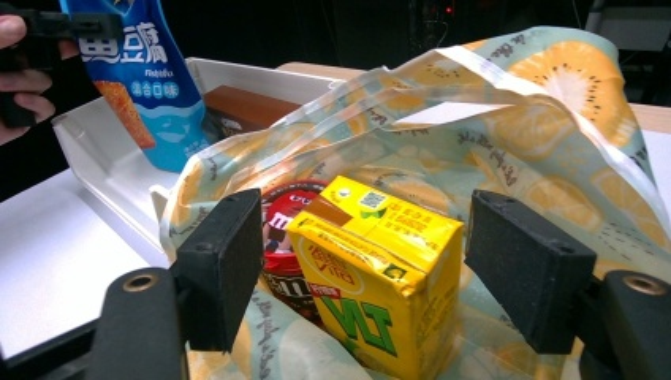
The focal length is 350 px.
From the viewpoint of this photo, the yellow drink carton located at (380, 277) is 12.0 cm away.
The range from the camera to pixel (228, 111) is 37.7 cm.
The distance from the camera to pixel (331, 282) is 15.4 cm.
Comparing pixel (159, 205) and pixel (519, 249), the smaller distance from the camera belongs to pixel (519, 249).
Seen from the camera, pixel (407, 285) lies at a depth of 11.5 cm.
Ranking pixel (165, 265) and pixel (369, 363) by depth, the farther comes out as pixel (165, 265).
